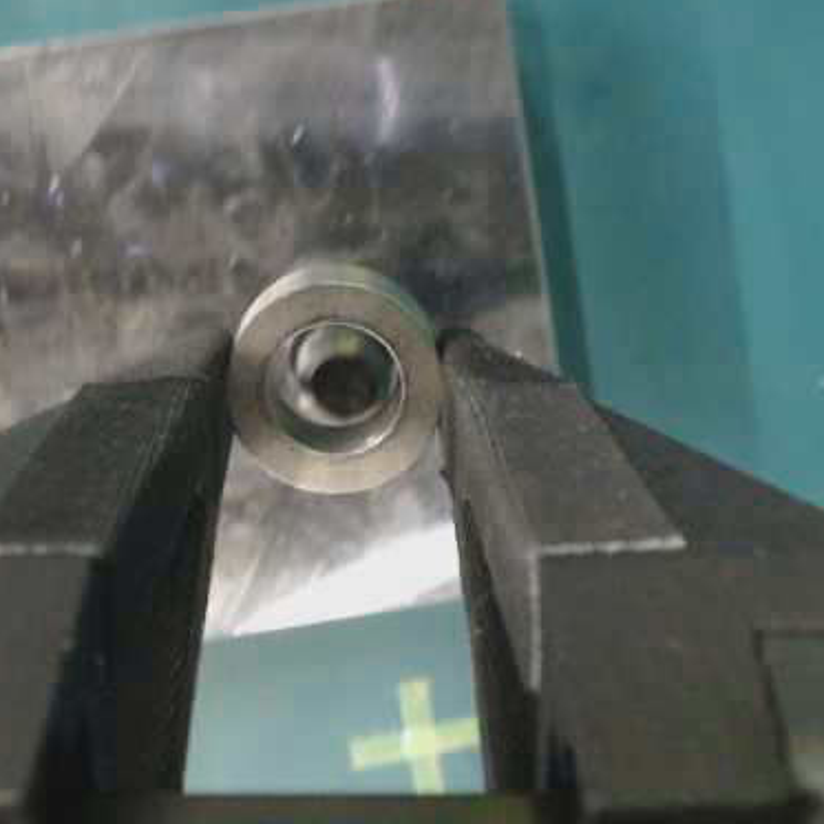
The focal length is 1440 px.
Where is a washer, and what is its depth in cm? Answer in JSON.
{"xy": [323, 453], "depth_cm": 16.6}
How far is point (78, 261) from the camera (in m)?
0.228
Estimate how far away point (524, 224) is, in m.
0.230
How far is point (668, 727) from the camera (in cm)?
7.4
